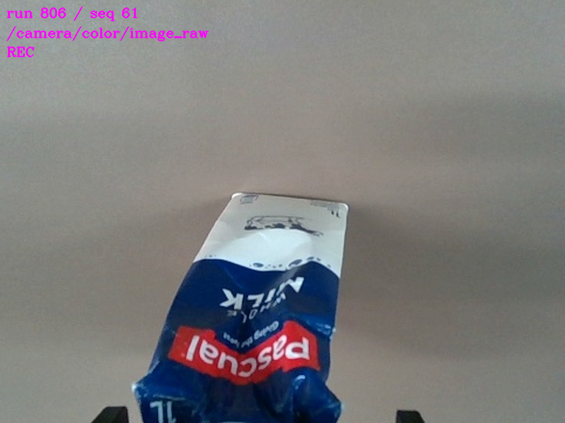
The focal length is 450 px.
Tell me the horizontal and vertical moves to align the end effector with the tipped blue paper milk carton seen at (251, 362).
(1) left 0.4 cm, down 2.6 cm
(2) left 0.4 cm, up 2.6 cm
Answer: (2)
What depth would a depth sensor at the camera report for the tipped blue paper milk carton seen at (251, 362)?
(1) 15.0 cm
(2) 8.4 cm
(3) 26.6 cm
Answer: (1)
